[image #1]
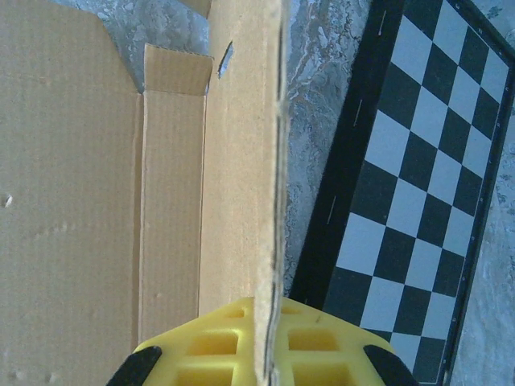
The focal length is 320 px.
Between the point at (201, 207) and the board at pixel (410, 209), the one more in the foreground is the point at (201, 207).
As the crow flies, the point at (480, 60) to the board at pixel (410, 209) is 0.166 meters.
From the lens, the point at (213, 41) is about 0.190 meters away.
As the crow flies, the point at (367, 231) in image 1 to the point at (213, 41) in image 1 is 0.168 meters.
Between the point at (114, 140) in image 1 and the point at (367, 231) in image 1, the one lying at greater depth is the point at (367, 231) in image 1.
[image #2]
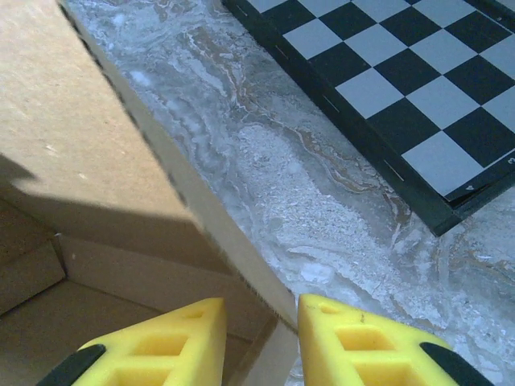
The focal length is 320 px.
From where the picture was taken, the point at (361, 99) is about 0.253 meters away.
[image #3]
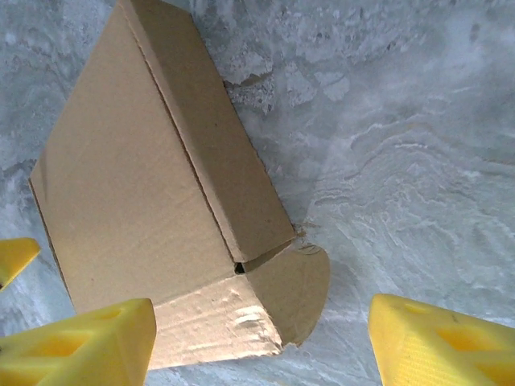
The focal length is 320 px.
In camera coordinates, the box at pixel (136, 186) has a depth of 0.164 meters.
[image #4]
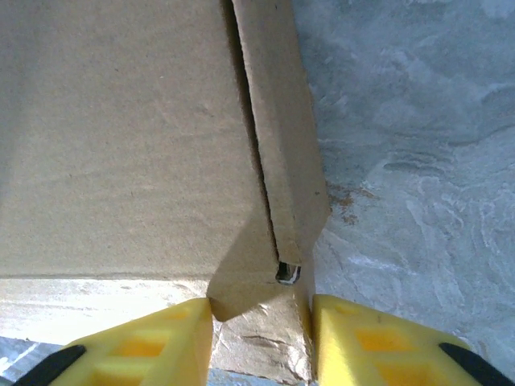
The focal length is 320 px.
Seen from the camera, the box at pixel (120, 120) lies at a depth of 0.086 meters.
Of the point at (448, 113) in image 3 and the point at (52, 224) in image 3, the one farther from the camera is the point at (52, 224) in image 3.
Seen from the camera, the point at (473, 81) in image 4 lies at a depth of 0.087 meters.
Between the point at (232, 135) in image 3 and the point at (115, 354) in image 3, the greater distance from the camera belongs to the point at (232, 135) in image 3.
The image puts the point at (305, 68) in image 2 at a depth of 0.284 meters.
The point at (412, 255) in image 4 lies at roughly 0.107 meters from the camera.
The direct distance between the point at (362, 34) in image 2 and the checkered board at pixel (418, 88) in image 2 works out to 0.076 meters.
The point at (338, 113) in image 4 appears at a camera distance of 0.102 meters.
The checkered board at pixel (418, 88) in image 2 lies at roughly 0.253 meters from the camera.
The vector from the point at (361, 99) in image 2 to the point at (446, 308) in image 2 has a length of 0.169 meters.
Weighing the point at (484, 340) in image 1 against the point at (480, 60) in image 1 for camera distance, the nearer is the point at (480, 60) in image 1.
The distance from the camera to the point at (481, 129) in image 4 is 0.089 meters.
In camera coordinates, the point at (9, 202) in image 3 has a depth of 0.456 meters.
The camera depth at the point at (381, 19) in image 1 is 0.258 meters.
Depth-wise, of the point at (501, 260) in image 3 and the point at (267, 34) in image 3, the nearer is the point at (501, 260) in image 3.
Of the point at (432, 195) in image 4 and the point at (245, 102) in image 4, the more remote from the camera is the point at (432, 195) in image 4.
